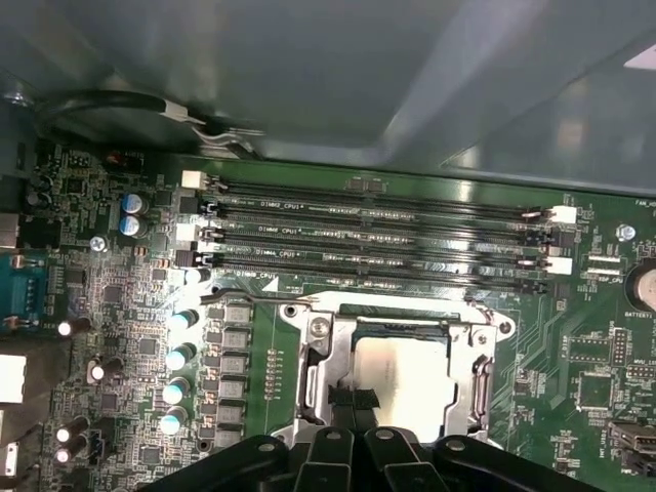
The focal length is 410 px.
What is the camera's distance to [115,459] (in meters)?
0.172

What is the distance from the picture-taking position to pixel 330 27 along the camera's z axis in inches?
3.17

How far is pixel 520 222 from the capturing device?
178 millimetres

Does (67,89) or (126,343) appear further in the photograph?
(126,343)

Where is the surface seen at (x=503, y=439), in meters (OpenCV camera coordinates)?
(0.079, 0.085, 0.181)

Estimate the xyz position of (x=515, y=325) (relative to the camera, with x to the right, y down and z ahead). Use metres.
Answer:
(0.084, 0.033, 0.180)

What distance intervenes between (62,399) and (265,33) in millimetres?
172

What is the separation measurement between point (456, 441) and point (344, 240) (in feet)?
0.299

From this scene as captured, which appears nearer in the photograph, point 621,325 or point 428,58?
point 428,58

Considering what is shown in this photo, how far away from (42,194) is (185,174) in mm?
67

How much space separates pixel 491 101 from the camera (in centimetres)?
9.9

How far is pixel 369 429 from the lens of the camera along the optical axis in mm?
122

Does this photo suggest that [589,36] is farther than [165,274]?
No

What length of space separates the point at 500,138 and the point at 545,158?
0.097ft

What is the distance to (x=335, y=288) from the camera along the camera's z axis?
6.95 inches

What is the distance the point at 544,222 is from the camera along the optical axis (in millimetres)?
169

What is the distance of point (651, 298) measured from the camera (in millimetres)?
178

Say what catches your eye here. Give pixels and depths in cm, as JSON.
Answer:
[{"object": "cpu", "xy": [405, 373], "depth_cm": 17.0}]
